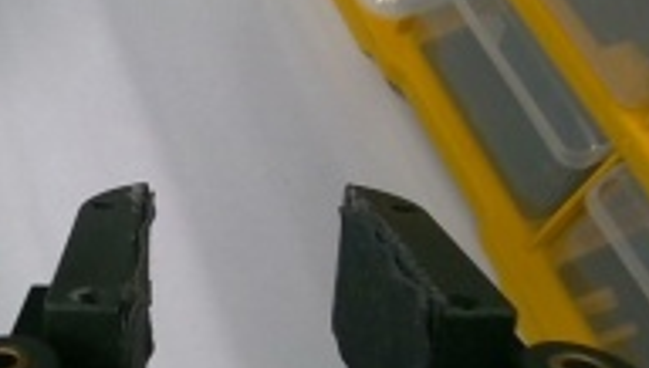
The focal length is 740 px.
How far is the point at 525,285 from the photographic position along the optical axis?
1.042 feet

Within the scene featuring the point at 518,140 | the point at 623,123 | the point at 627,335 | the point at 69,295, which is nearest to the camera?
the point at 69,295

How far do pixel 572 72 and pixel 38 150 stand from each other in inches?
9.39

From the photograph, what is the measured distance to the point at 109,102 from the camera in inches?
14.36

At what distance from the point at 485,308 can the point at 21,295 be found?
0.28 m

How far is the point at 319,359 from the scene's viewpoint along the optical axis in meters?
0.32

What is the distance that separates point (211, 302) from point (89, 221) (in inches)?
9.39

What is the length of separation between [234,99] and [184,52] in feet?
0.13

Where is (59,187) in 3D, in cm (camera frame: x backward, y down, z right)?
(-34.0, 0.2, -12.8)

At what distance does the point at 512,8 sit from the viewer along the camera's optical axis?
0.27 meters

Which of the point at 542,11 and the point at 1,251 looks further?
the point at 1,251

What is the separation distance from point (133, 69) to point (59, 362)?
12.87 inches

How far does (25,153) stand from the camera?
0.35 meters

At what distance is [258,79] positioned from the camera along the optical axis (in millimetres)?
379

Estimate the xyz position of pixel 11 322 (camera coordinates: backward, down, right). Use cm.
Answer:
(-30.8, 6.2, -13.9)

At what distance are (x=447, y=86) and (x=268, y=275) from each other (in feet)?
0.39

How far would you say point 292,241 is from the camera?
0.34 metres

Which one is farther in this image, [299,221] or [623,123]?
[299,221]

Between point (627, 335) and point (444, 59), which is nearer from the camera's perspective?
point (627, 335)

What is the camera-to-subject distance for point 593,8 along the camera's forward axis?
0.794 feet

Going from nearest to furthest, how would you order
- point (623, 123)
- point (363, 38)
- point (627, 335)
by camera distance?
point (623, 123)
point (627, 335)
point (363, 38)

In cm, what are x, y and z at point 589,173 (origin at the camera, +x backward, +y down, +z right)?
(-27.1, -0.3, 8.7)

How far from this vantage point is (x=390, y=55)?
0.36 meters
